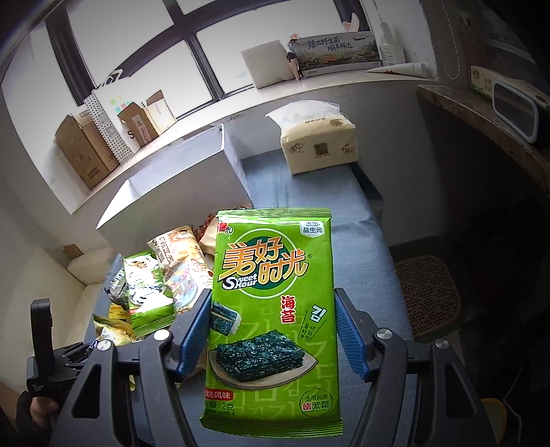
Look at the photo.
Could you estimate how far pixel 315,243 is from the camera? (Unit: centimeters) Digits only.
12.4

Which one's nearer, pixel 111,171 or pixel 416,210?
pixel 416,210

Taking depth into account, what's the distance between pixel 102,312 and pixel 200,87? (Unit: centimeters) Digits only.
103.9

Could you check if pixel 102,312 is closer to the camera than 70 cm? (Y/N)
Y

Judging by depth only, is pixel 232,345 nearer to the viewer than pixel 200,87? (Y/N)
Y

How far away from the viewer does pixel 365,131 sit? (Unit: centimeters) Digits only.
43.7

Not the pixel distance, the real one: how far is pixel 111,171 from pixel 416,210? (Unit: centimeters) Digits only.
126.6

